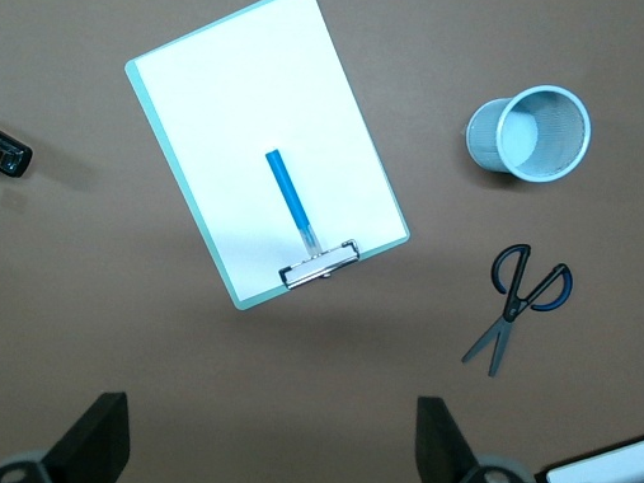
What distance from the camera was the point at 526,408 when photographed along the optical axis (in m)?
0.61

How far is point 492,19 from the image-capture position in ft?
1.75

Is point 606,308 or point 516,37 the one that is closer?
point 516,37

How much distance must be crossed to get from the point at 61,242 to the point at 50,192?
59 mm

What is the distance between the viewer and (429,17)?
1.747 ft

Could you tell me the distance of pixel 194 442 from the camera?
2.002ft

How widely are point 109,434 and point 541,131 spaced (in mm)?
529

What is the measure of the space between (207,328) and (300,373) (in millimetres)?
124

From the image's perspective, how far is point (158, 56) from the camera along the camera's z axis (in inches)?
20.94

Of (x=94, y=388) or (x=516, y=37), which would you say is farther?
(x=94, y=388)

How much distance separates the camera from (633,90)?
55.1 cm

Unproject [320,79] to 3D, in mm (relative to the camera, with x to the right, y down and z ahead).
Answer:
(-2, -179, 540)

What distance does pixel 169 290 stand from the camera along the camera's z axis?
0.58 meters

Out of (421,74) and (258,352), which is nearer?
(421,74)

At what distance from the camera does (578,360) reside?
602 millimetres

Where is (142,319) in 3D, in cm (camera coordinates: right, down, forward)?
(-21.4, 9.3, 58.2)

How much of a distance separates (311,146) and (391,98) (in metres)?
0.10

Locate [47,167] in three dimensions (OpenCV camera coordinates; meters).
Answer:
(-0.315, -0.085, 0.550)

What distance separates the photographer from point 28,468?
10.9 cm

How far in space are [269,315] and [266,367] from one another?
0.07 m

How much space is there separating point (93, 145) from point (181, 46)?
150 mm
